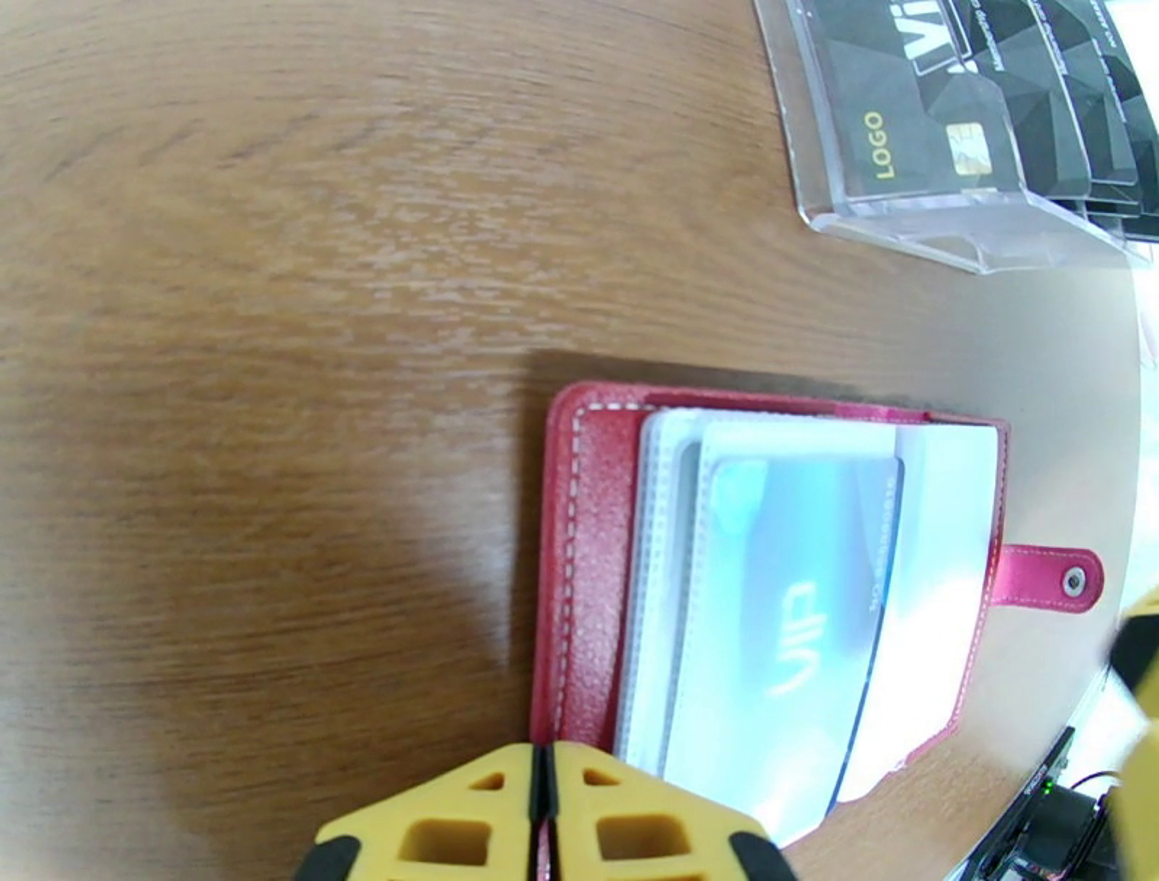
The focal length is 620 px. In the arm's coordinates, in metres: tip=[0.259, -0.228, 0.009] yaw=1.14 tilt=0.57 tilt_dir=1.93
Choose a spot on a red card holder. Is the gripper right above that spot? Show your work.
Red card holder: at (597, 418)
Spot straight below the gripper: (563, 747)
Offset right in the picture ≈ 0.003 m
Offset up in the picture ≈ 0.054 m
Picture right, in the arm's axes = (cos(yaw), sin(yaw)) = (cos(1.14), sin(1.14)) = (0.418, 0.909)
Picture up, in the arm's axes = (-sin(yaw), cos(yaw)) = (-0.909, 0.418)
Move = offset right · picture right + offset up · picture up = 0.003 · (0.418, 0.909) + 0.054 · (-0.909, 0.418) = (-0.048, 0.025) m
Target = tip + move = (0.259, -0.228) + (-0.048, 0.025) = (0.211, -0.203) m
Length of the move = √((-0.048)² + 0.025²) = 0.054 m
Lined up (within 0.02 m)? 0.054 ≥ 0.02, so no
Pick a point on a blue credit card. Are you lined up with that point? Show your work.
Blue credit card: at (794, 533)
Spot straight below the gripper: (563, 747)
Offset right in the picture ≈ 0.038 m
Offset up in the picture ≈ 0.035 m
Picture right, in the arm's axes = (cos(yaw), sin(yaw)) = (cos(1.14), sin(1.14)) = (0.418, 0.909)
Picture up, in the arm's axes = (-sin(yaw), cos(yaw)) = (-0.909, 0.418)
Move = offset right · picture right + offset up · picture up = 0.038 · (0.418, 0.909) + 0.035 · (-0.909, 0.418) = (-0.016, 0.049) m
Target = tip + move = (0.259, -0.228) + (-0.016, 0.049) = (0.243, -0.179) m
Length of the move = √((-0.016)² + 0.049²) = 0.052 m
Lined up (within 0.02 m)? 0.052 ≥ 0.02, so no
